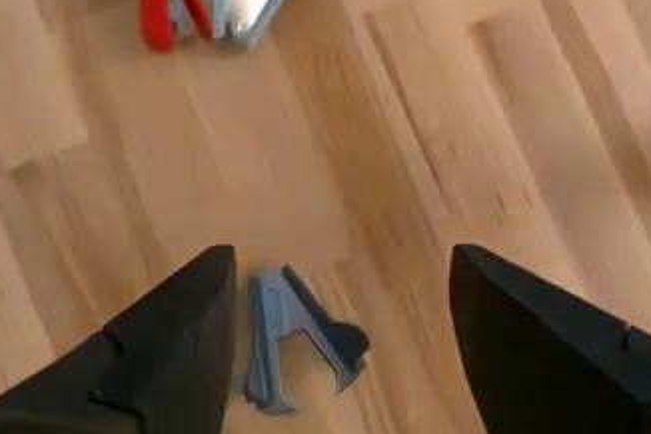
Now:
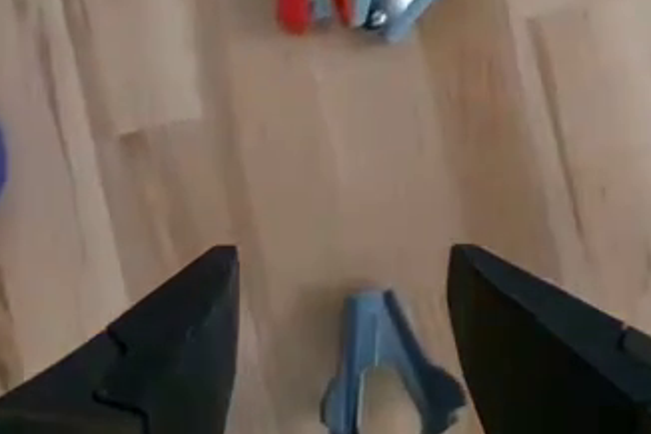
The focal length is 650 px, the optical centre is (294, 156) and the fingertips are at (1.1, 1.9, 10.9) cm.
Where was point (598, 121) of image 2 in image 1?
[436, 91]
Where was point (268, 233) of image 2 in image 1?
[166, 234]
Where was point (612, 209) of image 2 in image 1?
[461, 162]
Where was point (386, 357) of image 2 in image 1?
[295, 325]
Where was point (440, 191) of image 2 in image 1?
[315, 171]
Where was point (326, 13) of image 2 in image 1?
[188, 30]
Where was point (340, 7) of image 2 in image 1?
[200, 23]
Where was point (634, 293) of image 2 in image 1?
[494, 231]
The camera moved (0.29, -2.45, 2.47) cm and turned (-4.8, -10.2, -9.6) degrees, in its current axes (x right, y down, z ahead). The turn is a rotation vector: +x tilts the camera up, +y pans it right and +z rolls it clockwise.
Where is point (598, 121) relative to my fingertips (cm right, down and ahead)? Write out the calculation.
In image 1: (436, 91)
Lens distortion: small
Without the rotation = (436, 91) rotated by (4.8, 10.2, 9.6) degrees = (580, 67)
Disparity in y = 67 - 121 = -54 px
Pixels from centre = 67 - 156 = -89 px
Depth = (focal length * move down - pixels from centre * move ahead) / disparity = (650 * (-2.45) - (-89) * 2.47) / (-54) = (-1592.5 - (-219.83)) / (-54) = -1372.67 / (-54) = 25.4 cm
Right of the camera = (x - centre x) * depth / focal length = (598 - 294) * 25.4 / 650 = 11.9 cm
Down from the camera = (y - centre y) * depth / focal length = (121 - 156) * 25.4 / 650 = -1.4 cm
Offset = (right, down, depth) - fingertips = (11.9, -1.4, 25.4) - (1.1, 1.9, 10.9) = (10.8, -3.3, 14.5) cm
Is that point where the fingertips would close? no
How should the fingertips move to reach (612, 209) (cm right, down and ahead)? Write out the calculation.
In image 1: (461, 162)
Lens distortion: small
Without the rotation = (461, 162) rotated by (4.8, 10.2, 9.6) degrees = (592, 146)
Disparity in y = 146 - 209 = -63 px
Pixels from centre = 146 - 156 = -10 px
Depth = (focal length * move down - pixels from centre * move ahead) / disparity = (650 * (-2.45) - (-10) * 2.47) / (-63) = (-1592.5 - (-24.7)) / (-63) = -1567.8 / (-63) = 24.9 cm
Right of the camera = (x - centre x) * depth / focal length = (612 - 294) * 24.9 / 650 = 12.2 cm
Down from the camera = (y - centre y) * depth / focal length = (209 - 156) * 24.9 / 650 = 2.0 cm
Offset = (right, down, depth) - fingertips = (12.2, 2.0, 24.9) - (1.1, 1.9, 10.9) = (11.1, 0.1, 14.0) cm
Is that point where the fingertips would close? no
